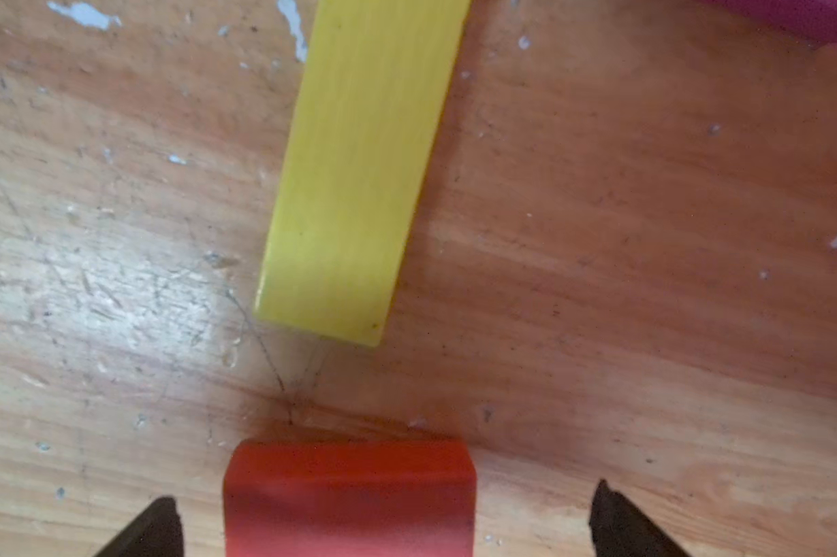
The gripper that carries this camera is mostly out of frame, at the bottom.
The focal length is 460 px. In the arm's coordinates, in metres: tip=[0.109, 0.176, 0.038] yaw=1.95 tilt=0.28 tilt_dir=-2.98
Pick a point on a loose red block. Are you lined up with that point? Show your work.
Loose red block: pixel (350, 517)
Where the gripper would land: (388, 476)
Gap right in the picture ≈ -0.009 m
Gap up in the picture ≈ -0.009 m
Picture right, in the arm's axes = (cos(yaw), sin(yaw)) = (cos(1.95), sin(1.95)) = (-0.370, 0.929)
Picture up, in the arm's axes = (-sin(yaw), cos(yaw)) = (-0.929, -0.370)
Move = gap right · picture right + gap up · picture up = -0.009 · (-0.370, 0.929) + (-0.009) · (-0.929, -0.370) = (0.012, -0.005) m
New position = tip + move = (0.109, 0.176) + (0.012, -0.005) = (0.121, 0.171) m
Length of the move = √(0.012² + (-0.005)²) = 0.013 m
Lined up (within 0.02 m)? 0.013 < 0.02, so yes
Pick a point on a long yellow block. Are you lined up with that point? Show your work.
Long yellow block: pixel (370, 109)
Where the gripper would land: (388, 476)
Gap right in the picture ≈ -0.004 m
Gap up in the picture ≈ 0.078 m
Picture right, in the arm's axes = (cos(yaw), sin(yaw)) = (cos(1.95), sin(1.95)) = (-0.370, 0.929)
Picture up, in the arm's axes = (-sin(yaw), cos(yaw)) = (-0.929, -0.370)
Move = gap right · picture right + gap up · picture up = -0.004 · (-0.370, 0.929) + 0.078 · (-0.929, -0.370) = (-0.071, -0.033) m
New position = tip + move = (0.109, 0.176) + (-0.071, -0.033) = (0.038, 0.143) m
Length of the move = √((-0.071)² + (-0.033)²) = 0.078 m
Lined up (within 0.02 m)? 0.078 ≥ 0.02, so no
